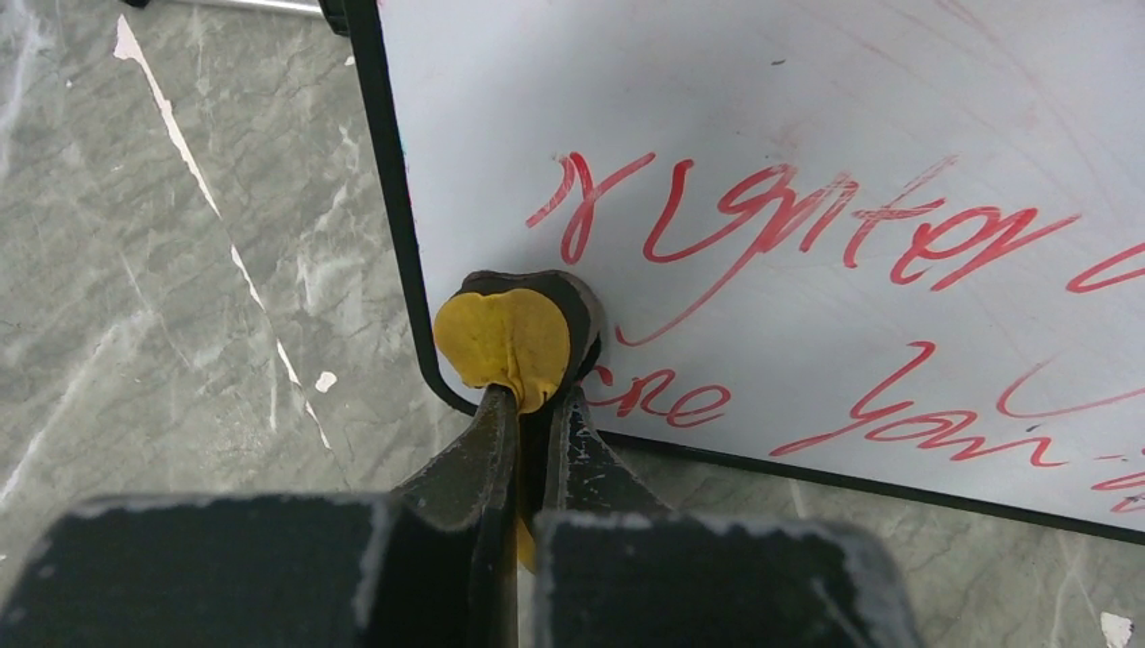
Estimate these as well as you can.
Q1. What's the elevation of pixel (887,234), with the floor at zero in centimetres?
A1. Roughly 7.5 centimetres.

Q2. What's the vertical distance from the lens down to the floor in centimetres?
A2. Roughly 18.5 centimetres.

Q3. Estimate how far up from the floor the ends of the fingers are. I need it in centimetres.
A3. Roughly 3.6 centimetres.

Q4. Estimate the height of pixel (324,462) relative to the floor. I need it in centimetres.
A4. Roughly 0.0 centimetres.

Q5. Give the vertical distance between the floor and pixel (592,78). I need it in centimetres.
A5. Roughly 9.5 centimetres.

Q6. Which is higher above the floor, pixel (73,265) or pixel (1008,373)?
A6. Pixel (1008,373).

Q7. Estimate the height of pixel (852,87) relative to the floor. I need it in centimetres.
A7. Roughly 9.7 centimetres.

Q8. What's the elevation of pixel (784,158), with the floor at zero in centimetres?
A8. Roughly 8.5 centimetres.

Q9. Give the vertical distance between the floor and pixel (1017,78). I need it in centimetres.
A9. Roughly 10.2 centimetres.

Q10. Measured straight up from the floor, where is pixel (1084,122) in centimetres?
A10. Roughly 9.7 centimetres.

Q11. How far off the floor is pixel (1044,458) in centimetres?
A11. Roughly 2.8 centimetres.

